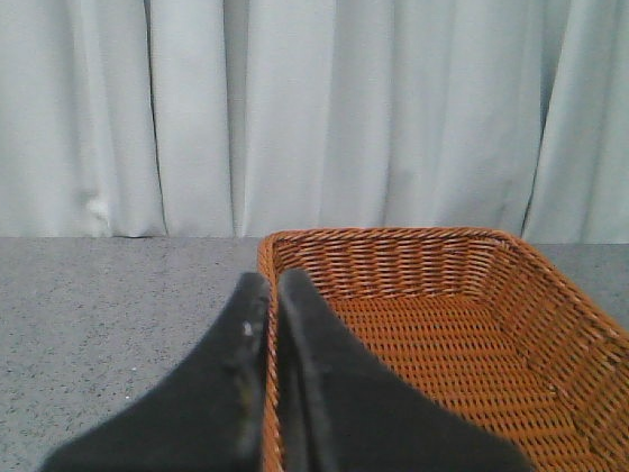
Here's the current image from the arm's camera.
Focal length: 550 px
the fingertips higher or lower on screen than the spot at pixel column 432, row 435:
higher
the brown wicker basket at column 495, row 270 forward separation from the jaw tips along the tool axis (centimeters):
35
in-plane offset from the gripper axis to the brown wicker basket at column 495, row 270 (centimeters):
right 21 and down 18
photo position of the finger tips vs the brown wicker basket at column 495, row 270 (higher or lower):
lower
